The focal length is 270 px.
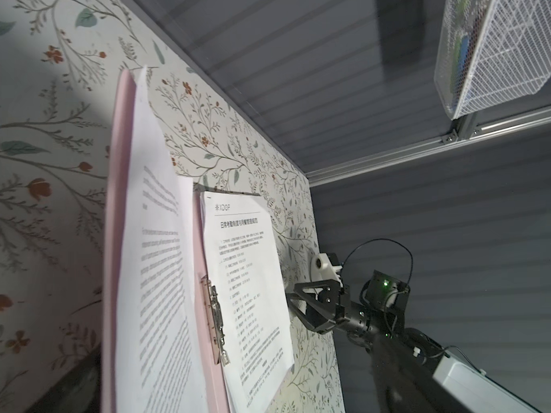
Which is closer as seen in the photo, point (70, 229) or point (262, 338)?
point (70, 229)

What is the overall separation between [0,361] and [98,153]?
0.16 meters

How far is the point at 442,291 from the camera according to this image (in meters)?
0.80

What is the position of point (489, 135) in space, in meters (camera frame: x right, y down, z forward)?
(0.587, -0.187, 0.817)

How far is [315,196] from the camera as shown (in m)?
1.00

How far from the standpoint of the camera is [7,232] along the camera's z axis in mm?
158

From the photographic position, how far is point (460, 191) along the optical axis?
823mm

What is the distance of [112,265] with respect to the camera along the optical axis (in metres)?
0.08

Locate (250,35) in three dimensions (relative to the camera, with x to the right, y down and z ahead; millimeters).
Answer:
(-42, -258, 423)

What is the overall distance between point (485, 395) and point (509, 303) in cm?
37.4

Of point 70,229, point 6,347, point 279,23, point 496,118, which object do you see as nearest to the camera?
point 6,347

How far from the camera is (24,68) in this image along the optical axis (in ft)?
0.60

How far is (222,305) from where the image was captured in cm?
34.9

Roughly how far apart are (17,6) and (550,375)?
1080 mm

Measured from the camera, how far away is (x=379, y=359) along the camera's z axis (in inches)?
3.78

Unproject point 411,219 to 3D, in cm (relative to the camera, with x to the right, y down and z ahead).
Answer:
(39.8, 3.4, 86.1)

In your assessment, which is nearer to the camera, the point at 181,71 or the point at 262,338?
the point at 181,71

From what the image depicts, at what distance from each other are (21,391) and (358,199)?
0.90 metres

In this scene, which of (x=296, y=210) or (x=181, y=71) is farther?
(x=296, y=210)

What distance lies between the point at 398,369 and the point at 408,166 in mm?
902

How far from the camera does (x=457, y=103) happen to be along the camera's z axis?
442mm

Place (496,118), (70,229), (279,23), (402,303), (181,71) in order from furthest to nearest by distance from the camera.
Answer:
(496,118)
(402,303)
(279,23)
(181,71)
(70,229)

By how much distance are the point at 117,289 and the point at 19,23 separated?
0.24 metres
